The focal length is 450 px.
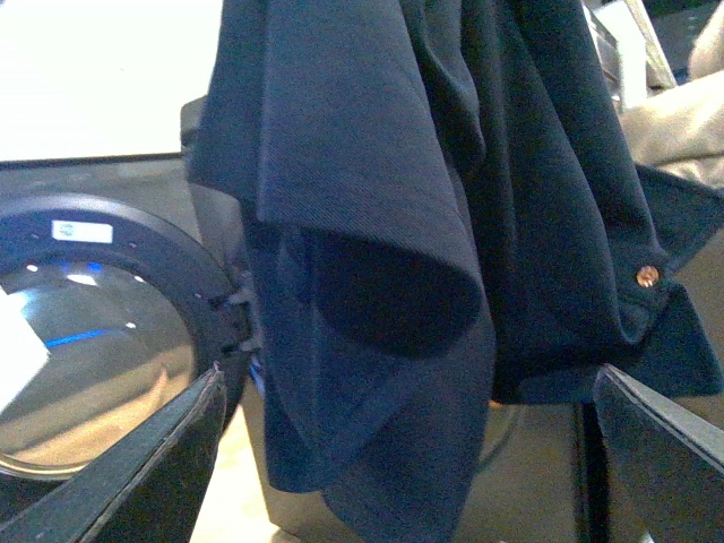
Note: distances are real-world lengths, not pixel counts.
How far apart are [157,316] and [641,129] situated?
0.645m

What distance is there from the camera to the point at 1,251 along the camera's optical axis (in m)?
0.553

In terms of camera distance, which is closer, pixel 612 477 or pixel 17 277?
pixel 612 477

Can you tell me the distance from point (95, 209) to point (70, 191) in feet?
0.138

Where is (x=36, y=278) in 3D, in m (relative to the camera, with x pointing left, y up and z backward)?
(0.423, -0.002, -0.579)

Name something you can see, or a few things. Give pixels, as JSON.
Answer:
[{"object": "hanging clothes", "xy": [375, 225]}]

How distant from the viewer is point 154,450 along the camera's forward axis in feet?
0.238

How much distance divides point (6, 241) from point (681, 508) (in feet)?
2.287

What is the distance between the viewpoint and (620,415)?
0.087m

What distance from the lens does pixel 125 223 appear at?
0.630 meters

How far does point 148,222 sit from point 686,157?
637 mm

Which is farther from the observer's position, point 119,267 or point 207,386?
point 119,267

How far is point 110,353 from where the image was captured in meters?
0.638

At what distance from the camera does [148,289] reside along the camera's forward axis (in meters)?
0.661

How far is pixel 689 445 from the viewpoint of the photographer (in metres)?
0.074

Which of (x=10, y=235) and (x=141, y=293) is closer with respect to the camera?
(x=10, y=235)

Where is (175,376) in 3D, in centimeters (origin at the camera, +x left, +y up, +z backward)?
(29.0, -15.4, -69.7)

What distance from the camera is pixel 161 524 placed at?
74 mm
